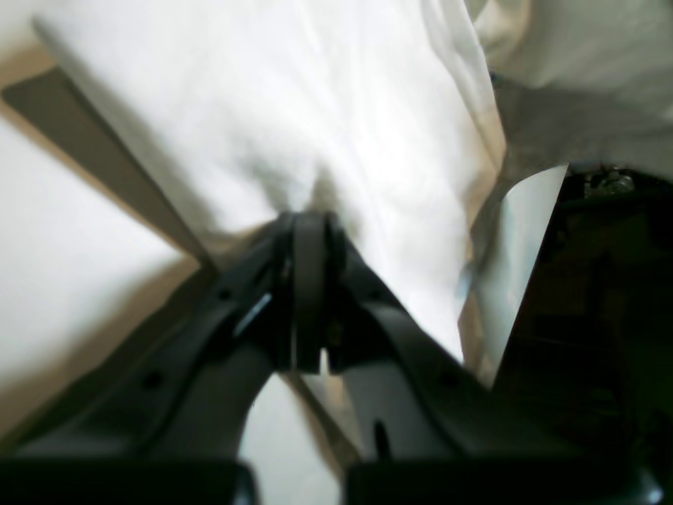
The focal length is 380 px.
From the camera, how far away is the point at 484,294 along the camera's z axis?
25.7 cm

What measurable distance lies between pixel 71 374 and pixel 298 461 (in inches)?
3.20

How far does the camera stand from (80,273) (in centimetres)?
8.6

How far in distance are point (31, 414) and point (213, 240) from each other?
0.195 ft

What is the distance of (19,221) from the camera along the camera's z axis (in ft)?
0.254

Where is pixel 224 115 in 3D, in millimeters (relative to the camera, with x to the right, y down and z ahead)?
(-33, -40, 110)

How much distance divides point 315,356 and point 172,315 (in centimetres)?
4.1

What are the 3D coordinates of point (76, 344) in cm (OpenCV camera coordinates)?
(-6.1, 2.2, 8.5)

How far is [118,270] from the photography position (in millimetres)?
92

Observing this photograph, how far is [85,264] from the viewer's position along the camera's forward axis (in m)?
0.087

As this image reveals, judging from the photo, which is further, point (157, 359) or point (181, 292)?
point (181, 292)

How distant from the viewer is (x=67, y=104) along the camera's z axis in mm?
85

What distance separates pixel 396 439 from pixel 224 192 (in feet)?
0.258

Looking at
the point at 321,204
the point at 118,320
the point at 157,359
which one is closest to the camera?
the point at 157,359

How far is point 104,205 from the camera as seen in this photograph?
0.090m

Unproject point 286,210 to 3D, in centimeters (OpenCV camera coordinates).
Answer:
(-1.6, -1.4, 12.3)

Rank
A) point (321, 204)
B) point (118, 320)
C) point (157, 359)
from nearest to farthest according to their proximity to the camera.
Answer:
point (157, 359), point (118, 320), point (321, 204)

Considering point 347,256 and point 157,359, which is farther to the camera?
point 347,256

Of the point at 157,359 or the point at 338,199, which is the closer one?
the point at 157,359

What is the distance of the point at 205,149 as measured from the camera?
0.106 meters

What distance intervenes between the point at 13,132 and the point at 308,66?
91mm

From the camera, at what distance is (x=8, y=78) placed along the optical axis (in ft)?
0.251

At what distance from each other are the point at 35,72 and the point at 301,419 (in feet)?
0.411
